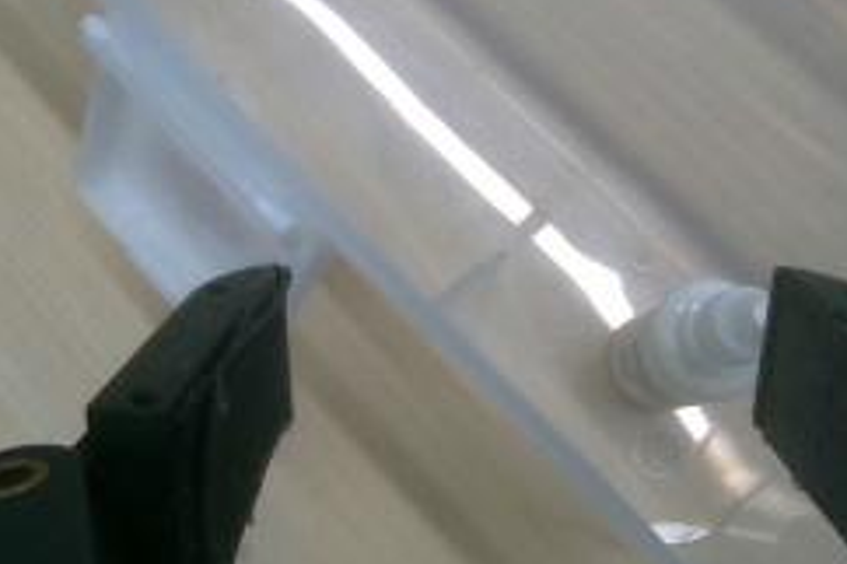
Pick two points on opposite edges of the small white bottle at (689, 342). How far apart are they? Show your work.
True size ≈ 3.4 cm
Edges: (689, 285), (689, 404)
Size in pixels = 404 − 285 = 119 px
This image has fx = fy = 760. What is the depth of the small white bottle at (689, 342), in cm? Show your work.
Distance from the camera = focal length × true size / size in pixels = 760 × 3.4 / 119 = 21.7 cm
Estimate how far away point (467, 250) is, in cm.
24.3
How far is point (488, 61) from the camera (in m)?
0.257
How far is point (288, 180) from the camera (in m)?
0.142
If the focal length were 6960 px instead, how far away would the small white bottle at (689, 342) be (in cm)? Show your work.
Distance from the camera = focal length × true size / size in pixels = 6960 × 3.4 / 119 = 198.9 cm
